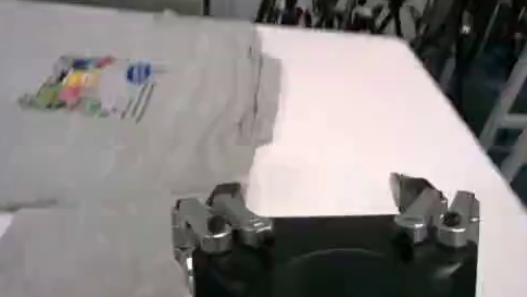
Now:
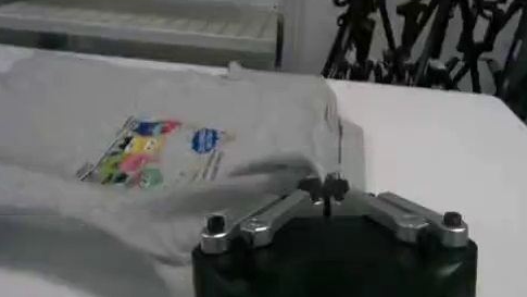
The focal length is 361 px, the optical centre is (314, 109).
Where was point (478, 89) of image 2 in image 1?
[401, 34]
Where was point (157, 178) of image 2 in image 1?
[95, 105]
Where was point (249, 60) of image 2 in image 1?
[177, 5]
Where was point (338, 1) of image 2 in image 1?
out of view
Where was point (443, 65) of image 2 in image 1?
[369, 12]
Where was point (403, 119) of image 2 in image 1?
[322, 55]
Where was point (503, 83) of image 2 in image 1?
[420, 29]
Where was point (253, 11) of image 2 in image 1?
out of view
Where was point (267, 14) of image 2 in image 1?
out of view
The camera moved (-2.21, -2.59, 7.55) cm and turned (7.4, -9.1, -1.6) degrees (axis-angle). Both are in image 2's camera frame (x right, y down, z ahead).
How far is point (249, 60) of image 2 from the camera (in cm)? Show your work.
Match in image 1: (177, 5)
Lens distortion: small
With the camera's turn undone = (177, 5) rotated by (-7.4, 9.1, 1.6) degrees = (244, 55)
Parallax in x = 244 - 249 = -5 px, too small to triangulate
Depth by eye: about 142.9 cm
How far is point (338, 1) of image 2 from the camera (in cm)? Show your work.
Match in image 1: out of view, so can't triangulate
Depth by eye: about 127.2 cm
